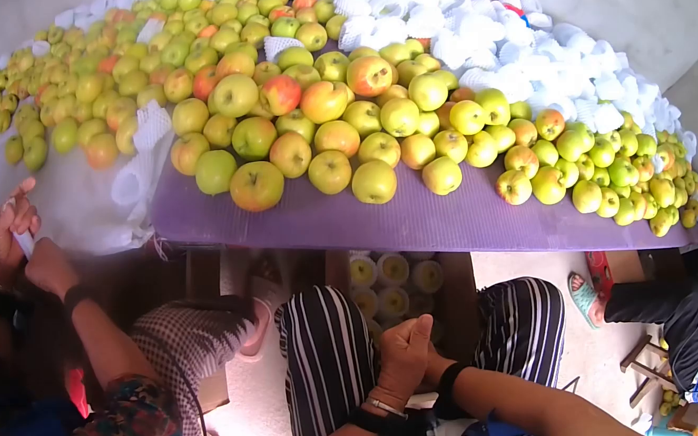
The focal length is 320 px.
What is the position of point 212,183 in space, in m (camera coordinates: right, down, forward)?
(-0.196, -0.051, 0.433)

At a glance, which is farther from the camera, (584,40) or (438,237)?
(584,40)

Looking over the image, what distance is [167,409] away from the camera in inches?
10.32

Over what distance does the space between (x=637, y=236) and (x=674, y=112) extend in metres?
0.755

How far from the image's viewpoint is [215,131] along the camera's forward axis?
46.1 cm

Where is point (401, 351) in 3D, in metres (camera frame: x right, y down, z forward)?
(0.058, 0.155, 0.350)

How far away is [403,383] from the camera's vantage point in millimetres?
337

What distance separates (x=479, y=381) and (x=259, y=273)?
626mm

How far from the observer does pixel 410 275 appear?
31.31 inches

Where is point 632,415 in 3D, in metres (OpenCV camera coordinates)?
(1.151, 0.802, 0.743)

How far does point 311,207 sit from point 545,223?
1.386ft

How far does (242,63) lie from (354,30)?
0.801 ft

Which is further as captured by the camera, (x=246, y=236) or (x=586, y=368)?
(x=586, y=368)

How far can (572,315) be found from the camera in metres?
0.894

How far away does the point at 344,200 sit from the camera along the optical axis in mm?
484

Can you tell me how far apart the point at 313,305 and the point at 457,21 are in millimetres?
622

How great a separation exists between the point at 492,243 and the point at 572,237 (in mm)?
201

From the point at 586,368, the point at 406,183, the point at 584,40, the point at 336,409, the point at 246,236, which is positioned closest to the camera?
the point at 336,409

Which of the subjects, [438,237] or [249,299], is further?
[249,299]

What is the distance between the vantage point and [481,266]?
99.9cm

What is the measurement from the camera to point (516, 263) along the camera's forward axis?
1014mm

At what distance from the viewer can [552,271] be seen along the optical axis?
97.7cm

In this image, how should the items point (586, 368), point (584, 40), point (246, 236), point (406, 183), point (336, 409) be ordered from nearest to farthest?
point (336, 409)
point (246, 236)
point (406, 183)
point (584, 40)
point (586, 368)
